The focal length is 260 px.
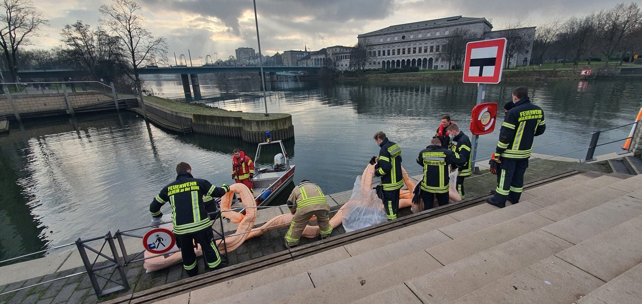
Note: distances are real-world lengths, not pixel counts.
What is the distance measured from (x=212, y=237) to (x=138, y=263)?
1.64 m

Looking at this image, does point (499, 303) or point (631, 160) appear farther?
point (631, 160)

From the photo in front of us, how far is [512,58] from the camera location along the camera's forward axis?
258 ft

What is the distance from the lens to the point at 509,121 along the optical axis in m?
4.50

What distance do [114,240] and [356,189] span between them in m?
6.83

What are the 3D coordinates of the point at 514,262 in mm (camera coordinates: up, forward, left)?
(-1157, 2689, -2036)

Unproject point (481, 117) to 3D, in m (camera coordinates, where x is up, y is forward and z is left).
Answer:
(0.86, 6.36, -3.99)

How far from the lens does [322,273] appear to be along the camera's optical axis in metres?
3.19

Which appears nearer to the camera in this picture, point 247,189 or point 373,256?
point 373,256

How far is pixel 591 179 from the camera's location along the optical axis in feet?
18.6

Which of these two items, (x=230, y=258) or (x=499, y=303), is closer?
(x=499, y=303)

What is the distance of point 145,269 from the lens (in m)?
4.58

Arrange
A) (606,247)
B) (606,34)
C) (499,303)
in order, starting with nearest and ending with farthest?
(499,303) < (606,247) < (606,34)

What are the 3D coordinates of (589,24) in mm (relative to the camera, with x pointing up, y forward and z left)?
(31090, 62562, -65641)

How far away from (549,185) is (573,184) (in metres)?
0.66

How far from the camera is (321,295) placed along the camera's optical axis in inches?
99.9

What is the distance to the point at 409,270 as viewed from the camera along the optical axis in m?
2.83

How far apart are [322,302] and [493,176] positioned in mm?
6796

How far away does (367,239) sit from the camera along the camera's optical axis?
4.05 metres

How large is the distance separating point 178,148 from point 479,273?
21.1 metres

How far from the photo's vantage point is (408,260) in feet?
9.80

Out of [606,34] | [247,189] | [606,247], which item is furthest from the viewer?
[606,34]

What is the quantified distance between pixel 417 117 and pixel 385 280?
2344cm
